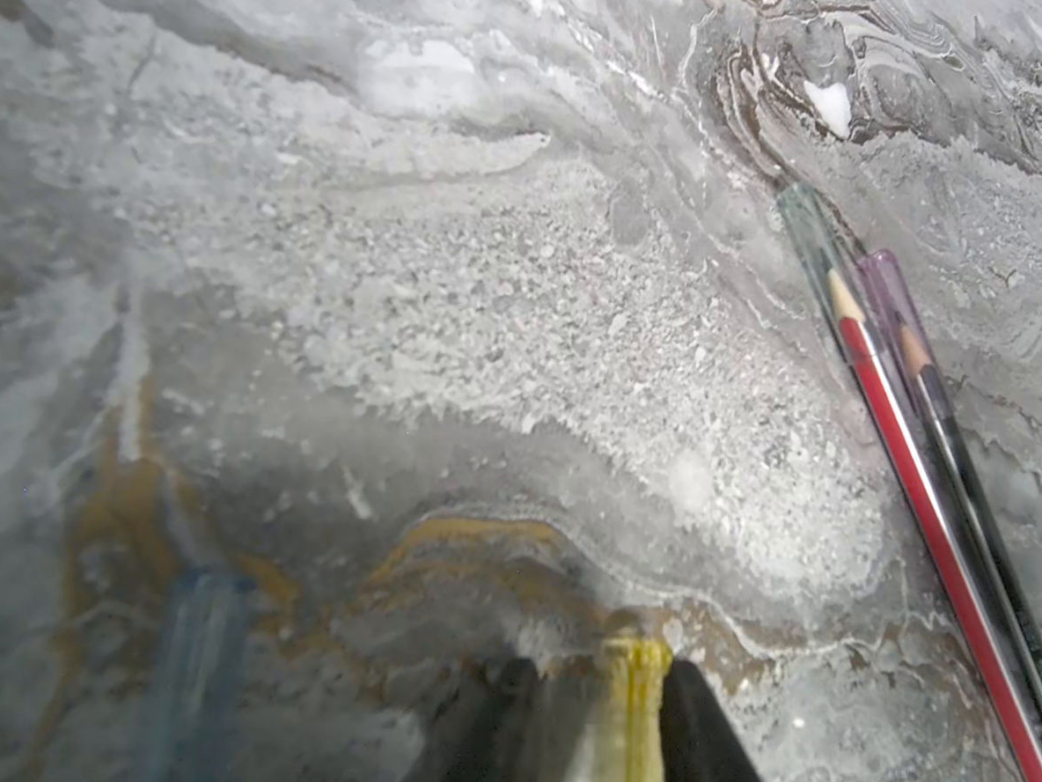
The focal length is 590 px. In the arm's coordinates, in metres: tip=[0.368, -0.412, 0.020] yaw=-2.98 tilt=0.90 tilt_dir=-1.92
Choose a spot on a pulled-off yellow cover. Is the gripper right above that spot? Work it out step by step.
Pulled-off yellow cover: at (634, 745)
Where the gripper would land: (593, 697)
Error right in the picture ~ 0.008 m
Error up in the picture ~ -0.007 m
Picture right, in the arm's axes = (cos(yaw), sin(yaw)) = (cos(-2.98), sin(-2.98)) = (-0.987, -0.161)
Picture up, in the arm's axes = (-sin(yaw), cos(yaw)) = (0.161, -0.987)
Move = error right * picture right + error up * picture up = 0.008 * (-0.987, -0.161) + (-0.007) * (0.161, -0.987) = (-0.009, 0.006) m
Target = tip + move = (0.368, -0.412) + (-0.009, 0.006) = (0.359, -0.406) m
Distance to move = sqrt((-0.009)**2 + 0.006**2) = 0.011 m
Lined up (within 0.02 m)? 0.011 < 0.02, so yes
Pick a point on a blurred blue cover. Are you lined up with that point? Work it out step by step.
Blurred blue cover: at (192, 690)
Where the gripper would land: (593, 697)
Error right in the picture ~ -0.057 m
Error up in the picture ~ 0.007 m
Picture right, in the arm's axes = (cos(yaw), sin(yaw)) = (cos(-2.98), sin(-2.98)) = (-0.987, -0.161)
Picture up, in the arm's axes = (-sin(yaw), cos(yaw)) = (0.161, -0.987)
Move = error right * picture right + error up * picture up = -0.057 * (-0.987, -0.161) + 0.007 * (0.161, -0.987) = (0.057, 0.002) m
Target = tip + move = (0.368, -0.412) + (0.057, 0.002) = (0.425, -0.410) m
Distance to move = sqrt(0.057**2 + 0.002**2) = 0.057 m
Lined up (within 0.02 m)? 0.057 >= 0.02, so no
